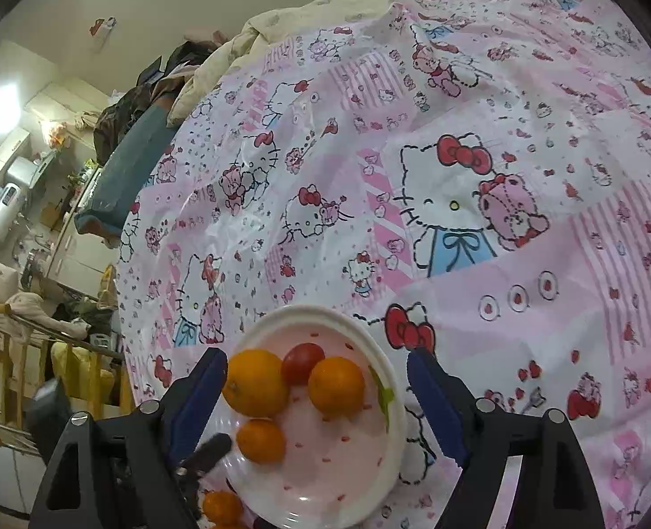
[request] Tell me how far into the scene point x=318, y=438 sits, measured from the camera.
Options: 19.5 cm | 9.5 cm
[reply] 19.5 cm
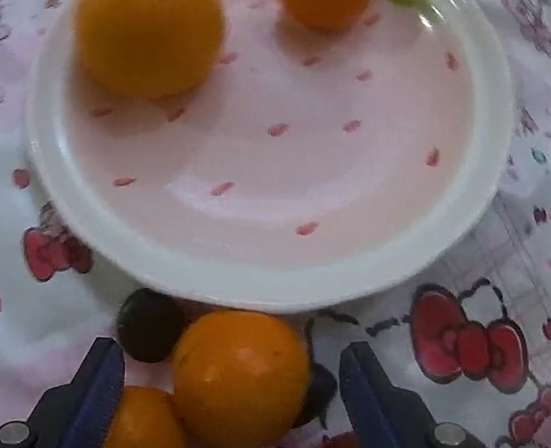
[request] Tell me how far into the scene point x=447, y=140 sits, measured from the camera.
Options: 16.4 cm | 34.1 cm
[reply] 16.4 cm
